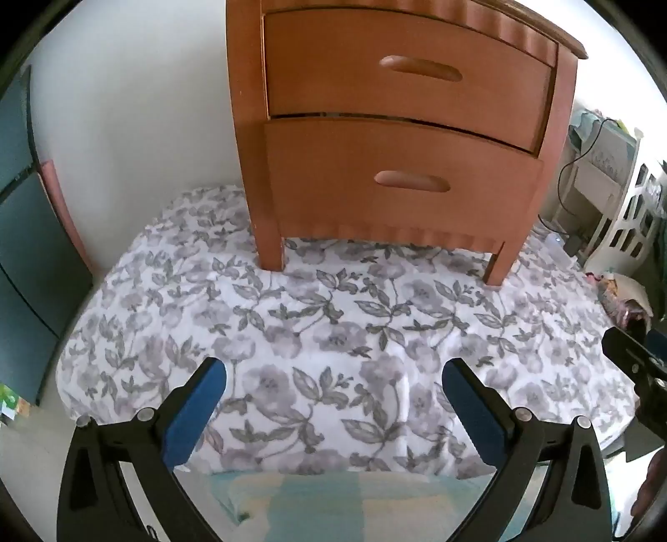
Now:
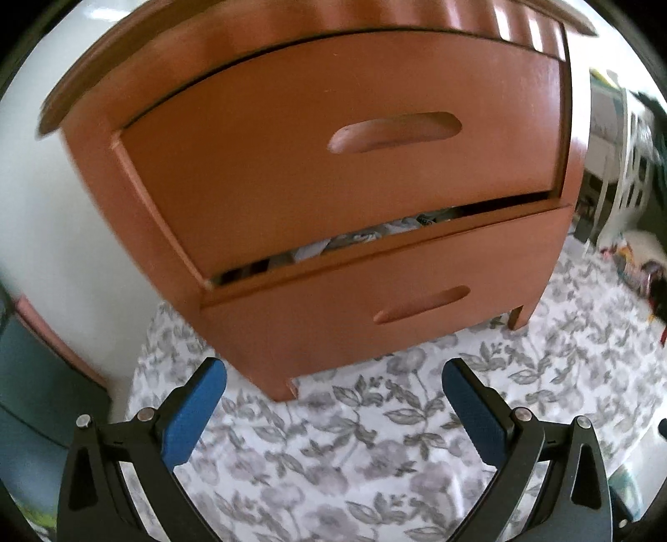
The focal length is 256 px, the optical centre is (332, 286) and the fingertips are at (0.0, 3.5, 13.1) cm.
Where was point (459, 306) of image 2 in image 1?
[440, 201]
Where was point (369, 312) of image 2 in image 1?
[373, 168]
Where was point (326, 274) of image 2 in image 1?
[353, 122]
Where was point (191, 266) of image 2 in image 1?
[266, 101]
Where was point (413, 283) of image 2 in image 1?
[411, 159]
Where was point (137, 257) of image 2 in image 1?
[233, 83]
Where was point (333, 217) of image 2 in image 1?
[369, 102]
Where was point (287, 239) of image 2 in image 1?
[334, 105]
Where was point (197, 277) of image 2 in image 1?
[266, 111]
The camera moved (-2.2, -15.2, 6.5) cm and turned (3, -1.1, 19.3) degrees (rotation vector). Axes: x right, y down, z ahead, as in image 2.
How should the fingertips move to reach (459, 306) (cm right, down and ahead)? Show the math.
Same point in image 1: (440, 201)
Lens distortion: too large to triangulate
Depth by eye ~ 23.8 cm
Right of the camera ~ 12.9 cm
Down from the camera ~ 2.1 cm
From the fingertips = (right, down, depth) - fingertips = (12.9, 2.1, 23.8) - (0.0, 3.5, 13.1) = (12.9, -1.4, 10.7) cm
Would closing now pinch that exact spot? no
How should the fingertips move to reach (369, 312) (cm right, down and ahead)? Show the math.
Same point in image 1: (373, 168)
Lens distortion: too large to triangulate
Depth by eye ~ 21.9 cm
Right of the camera = (x - centre x) * depth / focal length = (369 - 332) * 21.9 / 256 = 3.2 cm
Down from the camera = (y - centre y) * depth / focal length = (312 - 286) * 21.9 / 256 = 2.2 cm
From the fingertips = (right, down, depth) - fingertips = (3.2, 2.2, 21.9) - (0.0, 3.5, 13.1) = (3.2, -1.3, 8.8) cm
Would closing now pinch that exact spot? no
